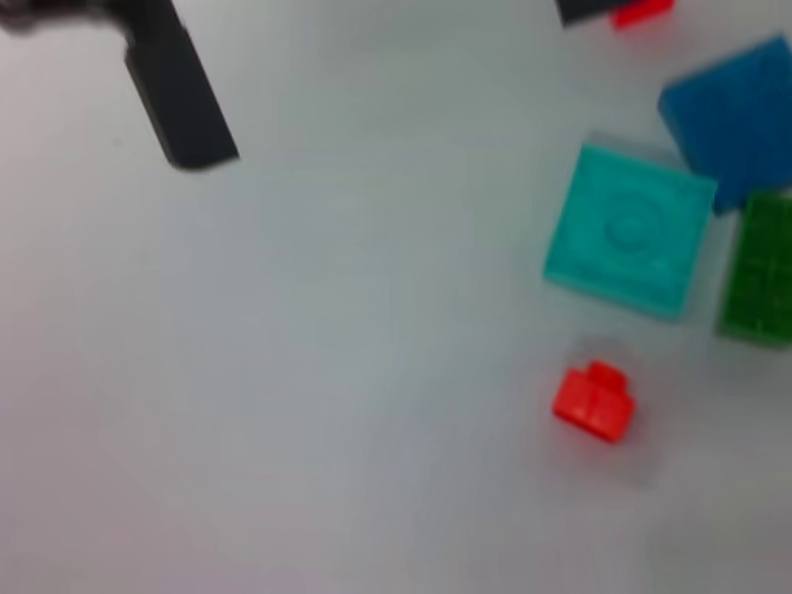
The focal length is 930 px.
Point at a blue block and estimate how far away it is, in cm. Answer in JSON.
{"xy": [752, 126], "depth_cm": 21.8}
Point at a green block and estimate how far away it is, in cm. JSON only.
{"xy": [775, 249], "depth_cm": 20.8}
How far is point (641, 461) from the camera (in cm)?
20.9
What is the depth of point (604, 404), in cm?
20.2
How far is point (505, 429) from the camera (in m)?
0.213
